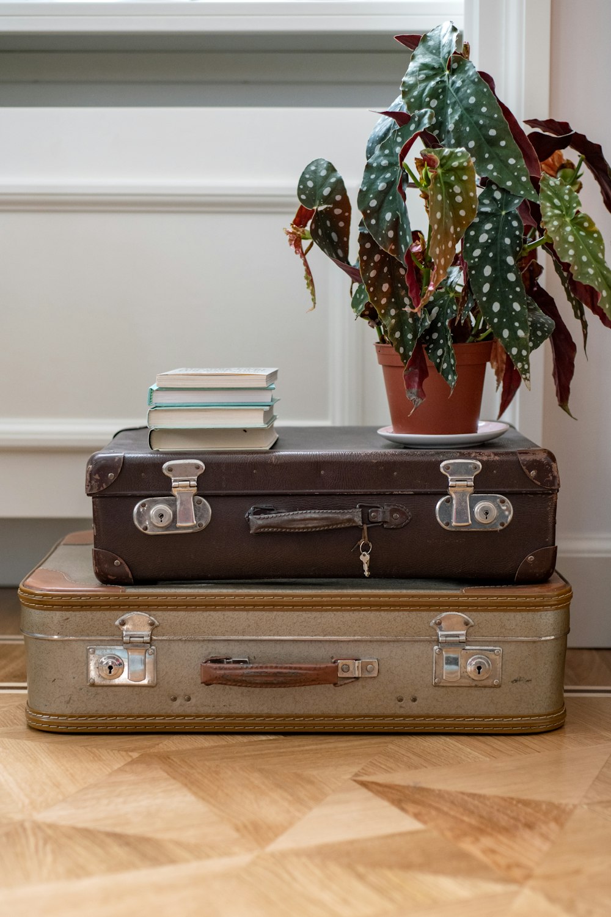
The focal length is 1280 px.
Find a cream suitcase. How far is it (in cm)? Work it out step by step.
Pixel: (289, 656)
Edge pixels: (29, 647), (559, 660)
Span in the image = sqrt((559 - 29)^2 + (660 - 647)^2) = 530 px
Real span ≈ 65.0 cm
Depth = focal length * real span / span in the image = 1280 * 65.0 / 530 = 157.0 cm
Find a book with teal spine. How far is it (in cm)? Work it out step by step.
Pixel: (211, 416)
Edge pixels: (148, 418), (274, 414)
Span in the image = sqrt((274 - 148)^2 + (418 - 414)^2) = 126 px
Real span ≈ 15.6 cm
Depth = focal length * real span / span in the image = 1280 * 15.6 / 126 = 158.5 cm
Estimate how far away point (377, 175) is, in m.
1.49
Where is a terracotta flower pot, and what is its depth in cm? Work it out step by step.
Pixel: (437, 392)
Edge pixels: (388, 401), (482, 384)
Span in the image = sqrt((482 - 388)^2 + (401 - 384)^2) = 96 px
Real span ≈ 12.2 cm
Depth = focal length * real span / span in the image = 1280 * 12.2 / 96 = 162.7 cm
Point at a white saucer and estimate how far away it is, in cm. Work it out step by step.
Pixel: (446, 438)
Edge pixels: (380, 436), (508, 428)
Span in the image = sqrt((508 - 380)^2 + (436 - 428)^2) = 128 px
Real span ≈ 16.3 cm
Depth = focal length * real span / span in the image = 1280 * 16.3 / 128 = 163.0 cm
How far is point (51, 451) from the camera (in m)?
2.01
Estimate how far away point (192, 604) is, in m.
1.56
